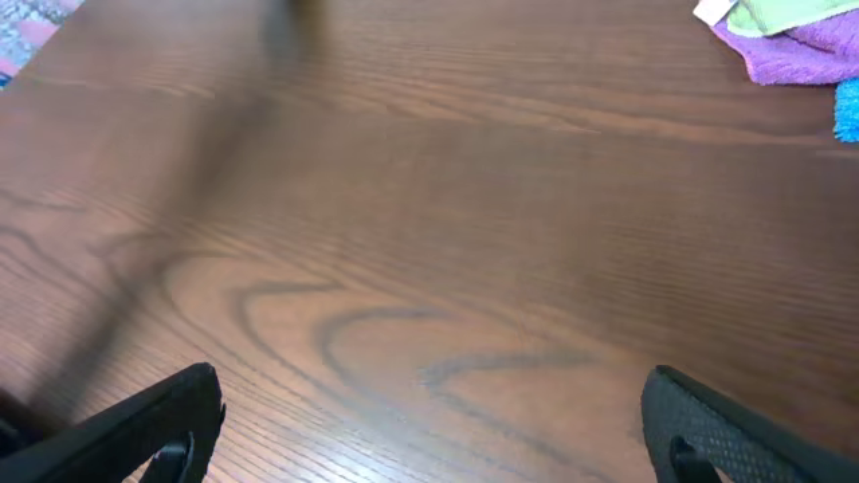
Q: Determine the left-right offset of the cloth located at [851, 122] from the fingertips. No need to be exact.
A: 28 cm to the right
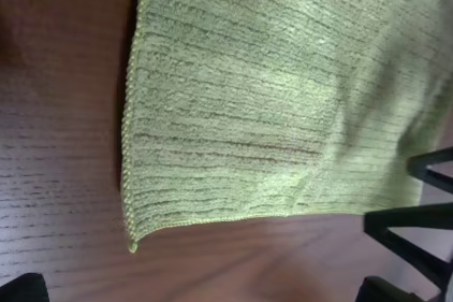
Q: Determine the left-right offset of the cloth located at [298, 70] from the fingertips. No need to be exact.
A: 6 cm to the right
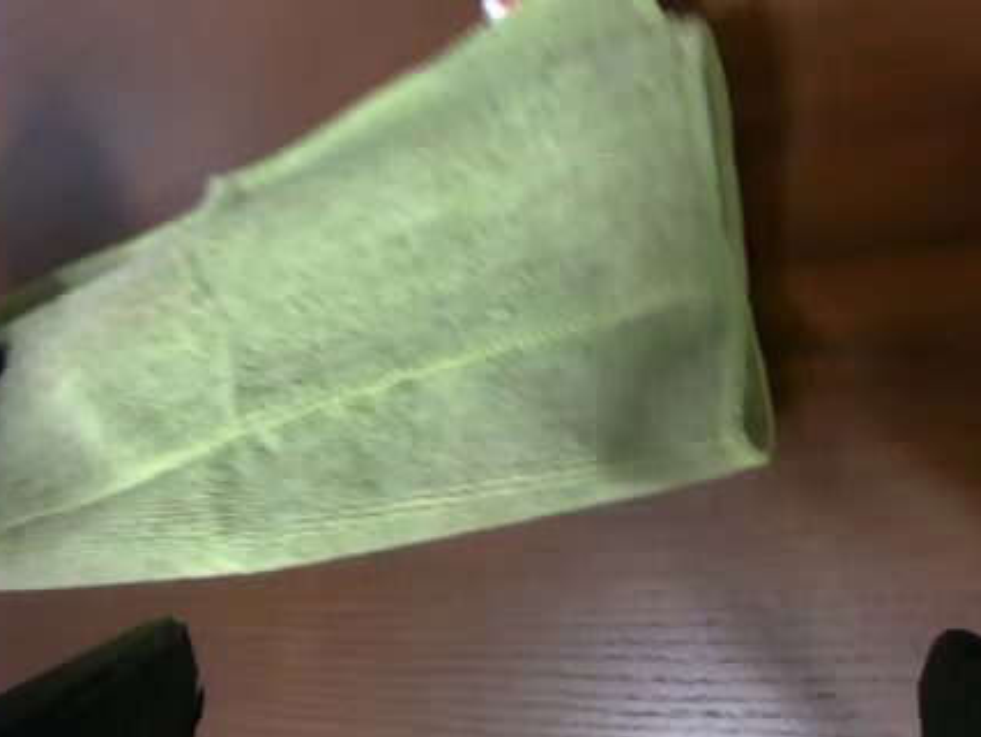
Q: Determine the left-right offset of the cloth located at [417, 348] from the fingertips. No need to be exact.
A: 3 cm to the left
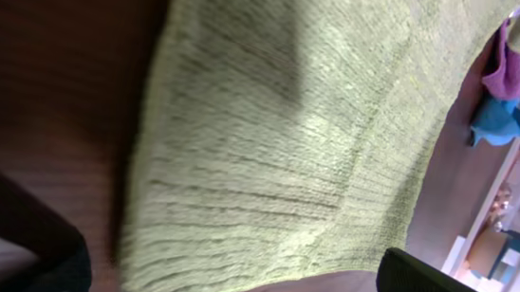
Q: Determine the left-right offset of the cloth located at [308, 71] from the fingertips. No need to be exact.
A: 4 cm to the right
